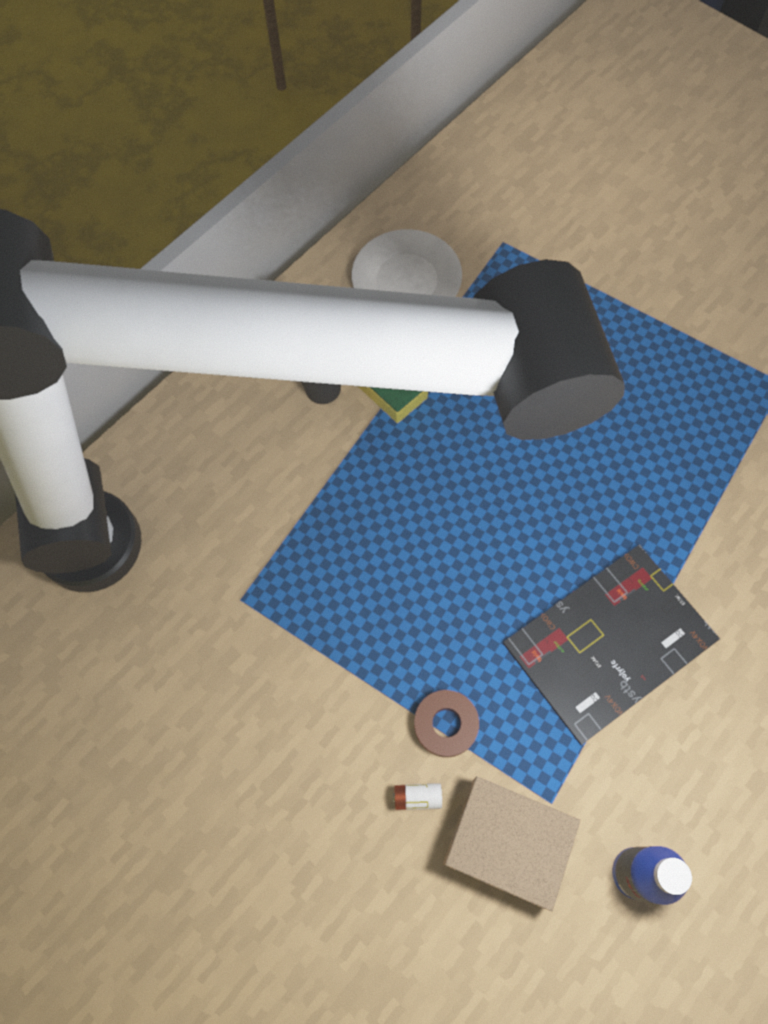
Operator: What's the distance to the box seen at <512, 843> from the camera position in centimetres? Just the number.
Robot: 87.0
Operator: Of the bottle seen at <651, 874> and the plate seen at <408, 264>, which is a longer way from the camera?
Robot: plate
Operator: Let me know the depth of the spot at <116, 574>. (Unit: centimetres) Just the number.
Robot: 101.4
Operator: What's the distance from my viewpoint to the spot at <257, 418> in centimetres? Just the number.
Robot: 111.4
Operator: Which object has the greater depth, the spot at <405, 243> or the spot at <572, 323>?
Robot: spot at <405, 243>
Operator: How far is the spot at <360, 766> from where the picture was taken in centimetres? Just the number.
Robot: 95.3
